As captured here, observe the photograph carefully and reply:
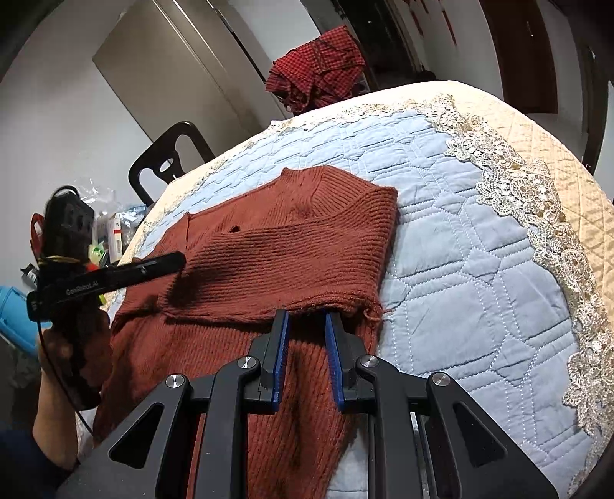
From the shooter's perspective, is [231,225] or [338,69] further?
[338,69]

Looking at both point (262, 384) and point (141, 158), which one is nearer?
point (262, 384)

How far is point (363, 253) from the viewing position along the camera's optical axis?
0.141 meters

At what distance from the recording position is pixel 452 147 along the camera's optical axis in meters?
0.182

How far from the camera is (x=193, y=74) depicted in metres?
0.757

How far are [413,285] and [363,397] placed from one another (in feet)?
0.275

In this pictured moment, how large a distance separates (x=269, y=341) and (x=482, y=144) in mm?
251

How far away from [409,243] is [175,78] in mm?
1264

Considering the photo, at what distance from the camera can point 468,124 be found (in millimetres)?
194

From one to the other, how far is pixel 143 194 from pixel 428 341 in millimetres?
1080

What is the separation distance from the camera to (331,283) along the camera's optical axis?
13.6 centimetres

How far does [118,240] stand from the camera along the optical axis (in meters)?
0.511

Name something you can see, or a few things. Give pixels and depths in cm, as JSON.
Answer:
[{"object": "dark chair", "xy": [169, 161], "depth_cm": 78.1}, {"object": "quilt", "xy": [461, 230], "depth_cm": 13.4}, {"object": "red checked cloth", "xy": [318, 65], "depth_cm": 76.2}, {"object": "sweater", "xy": [292, 246], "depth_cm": 17.1}]

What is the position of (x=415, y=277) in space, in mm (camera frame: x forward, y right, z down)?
(132, 66, 12)

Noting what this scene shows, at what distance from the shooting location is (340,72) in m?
0.764

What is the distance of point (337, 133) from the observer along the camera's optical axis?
1.017 ft

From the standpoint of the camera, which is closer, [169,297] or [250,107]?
[169,297]

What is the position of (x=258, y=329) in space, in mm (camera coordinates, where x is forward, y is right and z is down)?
(149, -31, 48)
